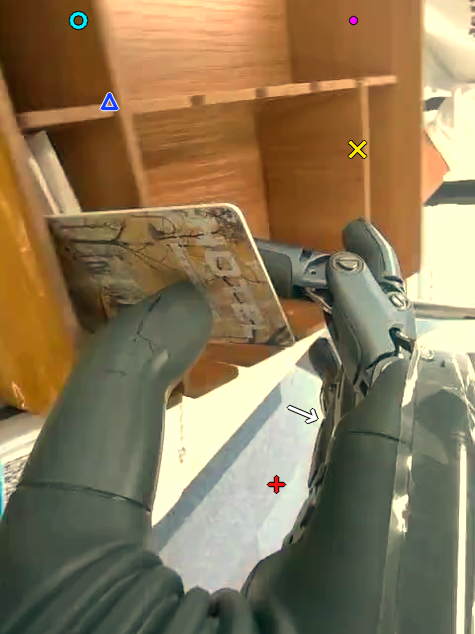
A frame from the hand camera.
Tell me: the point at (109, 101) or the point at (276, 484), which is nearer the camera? point at (109, 101)
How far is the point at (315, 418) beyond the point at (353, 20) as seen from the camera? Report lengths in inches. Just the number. 95.2
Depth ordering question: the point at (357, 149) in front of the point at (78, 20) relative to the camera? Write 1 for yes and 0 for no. 0
